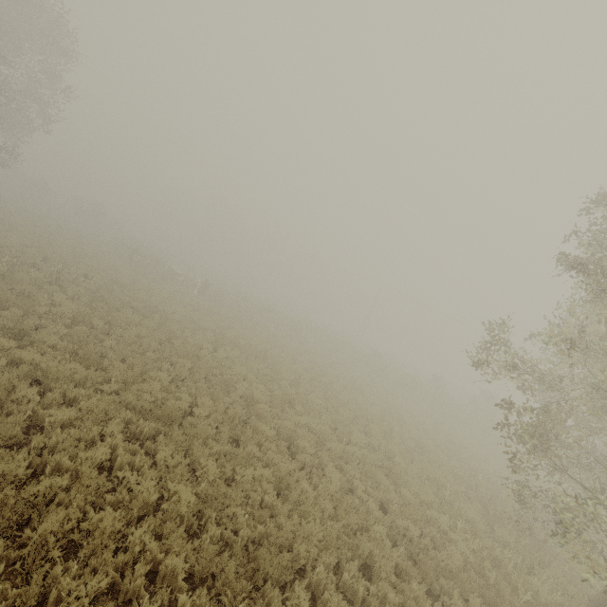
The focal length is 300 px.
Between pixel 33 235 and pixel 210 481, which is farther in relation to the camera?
pixel 33 235

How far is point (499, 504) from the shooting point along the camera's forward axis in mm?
12609

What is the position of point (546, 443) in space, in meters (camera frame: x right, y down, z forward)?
(6.68, 3.84, 8.34)

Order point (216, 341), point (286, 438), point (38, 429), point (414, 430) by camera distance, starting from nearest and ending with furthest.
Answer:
point (38, 429) < point (286, 438) < point (216, 341) < point (414, 430)

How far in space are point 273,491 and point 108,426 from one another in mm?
4010

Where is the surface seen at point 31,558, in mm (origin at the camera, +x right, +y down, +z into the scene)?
(-3630, 3402, 4055)

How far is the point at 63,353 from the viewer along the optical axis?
29.3ft

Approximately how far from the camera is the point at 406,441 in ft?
48.5

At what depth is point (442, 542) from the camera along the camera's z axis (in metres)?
8.23

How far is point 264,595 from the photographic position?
16.3ft

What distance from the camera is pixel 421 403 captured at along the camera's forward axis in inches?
1014

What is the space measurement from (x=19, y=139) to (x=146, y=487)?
112ft

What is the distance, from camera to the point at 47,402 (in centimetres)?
686

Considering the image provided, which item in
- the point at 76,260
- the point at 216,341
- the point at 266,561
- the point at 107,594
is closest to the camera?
the point at 107,594

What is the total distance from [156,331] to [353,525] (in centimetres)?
1115

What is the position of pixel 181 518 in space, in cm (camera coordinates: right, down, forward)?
(-228, 402, 568)

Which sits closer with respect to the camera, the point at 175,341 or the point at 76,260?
the point at 175,341

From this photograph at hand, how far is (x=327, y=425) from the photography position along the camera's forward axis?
12.2m

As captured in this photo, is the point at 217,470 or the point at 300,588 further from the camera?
the point at 217,470

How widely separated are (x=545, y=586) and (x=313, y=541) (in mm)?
6785

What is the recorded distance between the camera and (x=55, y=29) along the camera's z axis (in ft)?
71.7
